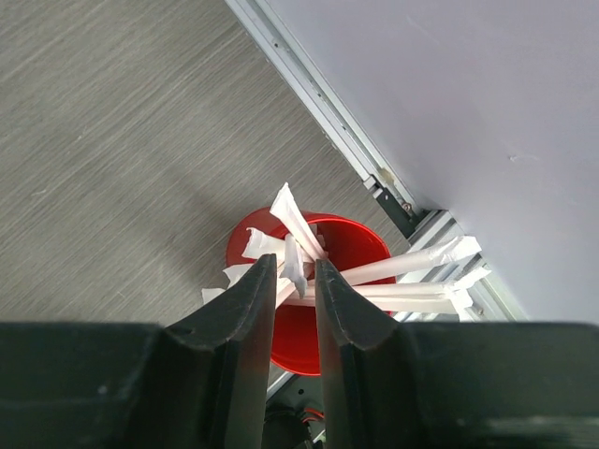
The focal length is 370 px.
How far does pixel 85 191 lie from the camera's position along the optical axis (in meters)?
0.330

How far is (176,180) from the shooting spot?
35.0 centimetres

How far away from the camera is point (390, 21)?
0.936 ft

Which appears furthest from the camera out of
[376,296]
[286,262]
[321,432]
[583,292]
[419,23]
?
[321,432]

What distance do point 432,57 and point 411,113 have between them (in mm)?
76

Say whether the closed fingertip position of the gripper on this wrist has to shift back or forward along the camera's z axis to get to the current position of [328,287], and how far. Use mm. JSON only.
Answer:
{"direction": "back", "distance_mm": 43}

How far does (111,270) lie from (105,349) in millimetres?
349

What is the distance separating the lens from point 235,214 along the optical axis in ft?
1.207

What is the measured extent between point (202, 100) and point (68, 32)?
0.123 meters

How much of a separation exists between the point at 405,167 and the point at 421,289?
0.816 feet

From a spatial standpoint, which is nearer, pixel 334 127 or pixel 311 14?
pixel 311 14

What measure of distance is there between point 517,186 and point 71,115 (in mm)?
395

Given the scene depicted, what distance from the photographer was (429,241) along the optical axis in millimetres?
435

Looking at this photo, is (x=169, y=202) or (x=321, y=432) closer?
(x=169, y=202)

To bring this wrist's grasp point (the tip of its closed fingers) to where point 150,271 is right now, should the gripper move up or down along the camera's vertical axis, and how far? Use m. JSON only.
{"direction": "down", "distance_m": 0.028}

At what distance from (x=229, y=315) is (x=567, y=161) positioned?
27.1 centimetres

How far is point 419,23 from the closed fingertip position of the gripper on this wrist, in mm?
220

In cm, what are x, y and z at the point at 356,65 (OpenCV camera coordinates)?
(5.5, -15.9, 36.4)

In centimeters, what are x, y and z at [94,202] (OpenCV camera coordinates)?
(-18.8, -2.0, 33.3)

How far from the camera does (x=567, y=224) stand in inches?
11.70

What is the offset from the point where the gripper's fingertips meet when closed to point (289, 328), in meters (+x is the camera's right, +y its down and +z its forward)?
(-0.006, 0.063, 0.134)

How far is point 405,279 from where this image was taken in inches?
16.71

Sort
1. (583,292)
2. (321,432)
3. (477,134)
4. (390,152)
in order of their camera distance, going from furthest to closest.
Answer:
(390,152)
(321,432)
(583,292)
(477,134)

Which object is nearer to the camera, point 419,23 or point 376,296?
point 376,296

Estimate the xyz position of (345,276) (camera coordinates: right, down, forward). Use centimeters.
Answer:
(3.3, 3.8, 26.9)

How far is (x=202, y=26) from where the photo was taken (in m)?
0.345

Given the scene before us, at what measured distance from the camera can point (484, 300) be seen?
0.457 m
